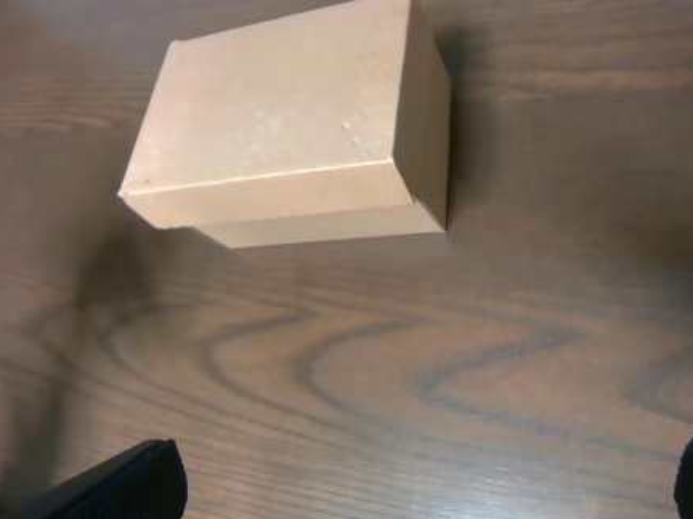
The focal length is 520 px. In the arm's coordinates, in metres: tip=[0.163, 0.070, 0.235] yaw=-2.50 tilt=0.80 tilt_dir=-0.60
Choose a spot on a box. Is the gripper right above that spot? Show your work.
Box: pixel (291, 152)
Spot straight below the gripper: (553, 463)
Offset right in the picture: about -0.129 m
Offset up in the picture: about 0.172 m
Picture right, in the arm's axes = (cos(yaw), sin(yaw)) = (cos(-2.50), sin(-2.50)) = (-0.801, -0.598)
Picture up, in the arm's axes = (-sin(yaw), cos(yaw)) = (0.598, -0.801)
Move = offset right * picture right + offset up * picture up = -0.129 * (-0.801, -0.598) + 0.172 * (0.598, -0.801) = (0.206, -0.061) m
Goal = tip + move = (0.163, 0.070) + (0.206, -0.061) = (0.369, 0.009) m
Length of the move = sqrt(0.206^2 + (-0.061)^2) = 0.215 m
Lined up (within 0.02 m)? 0.215 >= 0.02, so no
